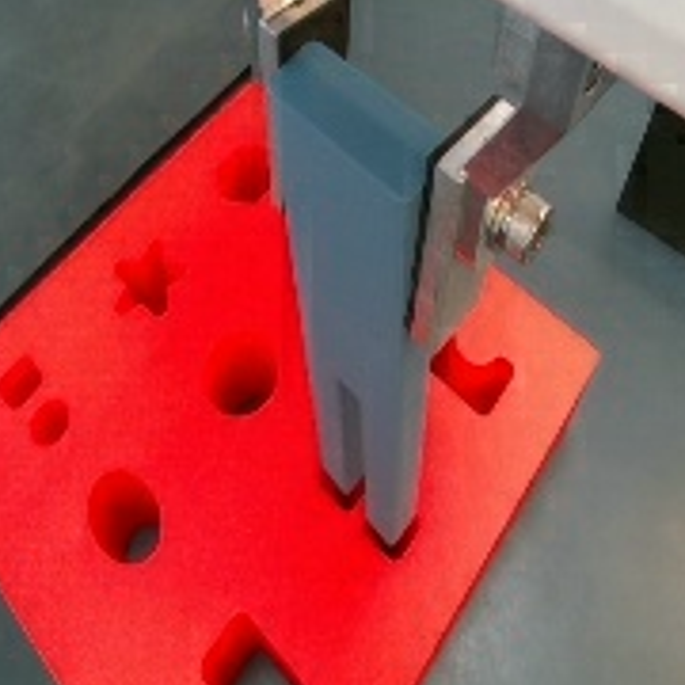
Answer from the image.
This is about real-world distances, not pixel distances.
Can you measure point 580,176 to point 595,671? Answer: 231 mm
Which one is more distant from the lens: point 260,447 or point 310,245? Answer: Point 260,447
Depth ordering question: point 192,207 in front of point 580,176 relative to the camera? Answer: Yes
